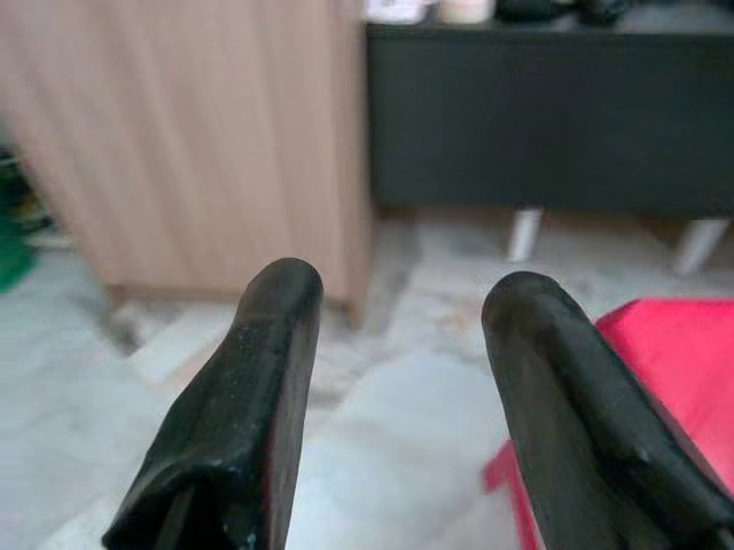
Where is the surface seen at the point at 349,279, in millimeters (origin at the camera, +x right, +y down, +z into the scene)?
(-37, 9, 919)

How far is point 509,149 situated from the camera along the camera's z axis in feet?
2.908

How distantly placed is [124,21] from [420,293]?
767 mm

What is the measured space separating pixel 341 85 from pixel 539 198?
49.6 cm

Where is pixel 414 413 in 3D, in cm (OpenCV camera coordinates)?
(8.7, 25.9, 86.5)

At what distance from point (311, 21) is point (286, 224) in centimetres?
34.7

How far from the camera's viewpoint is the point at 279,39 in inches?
24.56

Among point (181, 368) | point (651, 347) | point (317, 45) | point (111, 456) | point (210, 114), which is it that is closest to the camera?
point (651, 347)

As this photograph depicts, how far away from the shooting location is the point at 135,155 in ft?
2.564

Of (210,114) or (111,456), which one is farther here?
(111,456)

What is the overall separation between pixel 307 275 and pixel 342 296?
33.72 inches

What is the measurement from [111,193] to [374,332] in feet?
1.904

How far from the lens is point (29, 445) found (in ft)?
2.743

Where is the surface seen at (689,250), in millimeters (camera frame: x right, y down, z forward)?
(762, -57, 1086)

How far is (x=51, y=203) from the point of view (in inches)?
34.46

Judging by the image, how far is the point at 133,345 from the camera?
0.995 metres

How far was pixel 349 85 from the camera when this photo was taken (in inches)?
27.61

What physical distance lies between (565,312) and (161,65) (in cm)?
74.0

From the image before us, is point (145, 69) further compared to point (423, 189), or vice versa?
point (423, 189)

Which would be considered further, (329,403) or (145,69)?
(329,403)

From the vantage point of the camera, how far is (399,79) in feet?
2.705

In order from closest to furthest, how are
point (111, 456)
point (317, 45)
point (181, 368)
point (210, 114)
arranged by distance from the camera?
point (317, 45)
point (210, 114)
point (111, 456)
point (181, 368)

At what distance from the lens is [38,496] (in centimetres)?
77.2
